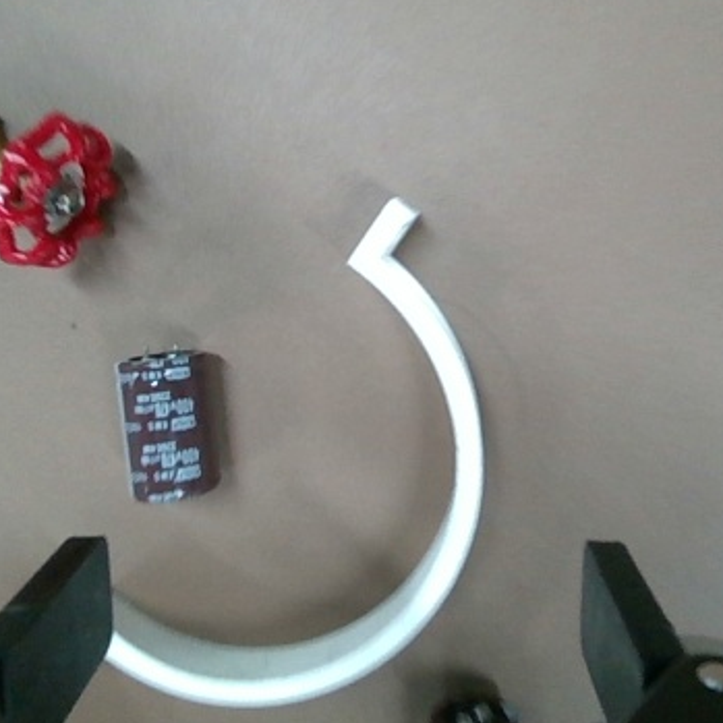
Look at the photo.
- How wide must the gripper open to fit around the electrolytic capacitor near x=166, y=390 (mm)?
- Looks like 27 millimeters.
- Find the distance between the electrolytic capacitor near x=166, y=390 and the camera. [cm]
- Roughly 26.1 centimeters from the viewpoint.
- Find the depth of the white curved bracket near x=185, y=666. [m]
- That's 0.268 meters.
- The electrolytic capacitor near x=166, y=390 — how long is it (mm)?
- I make the electrolytic capacitor near x=166, y=390 about 48 millimeters.
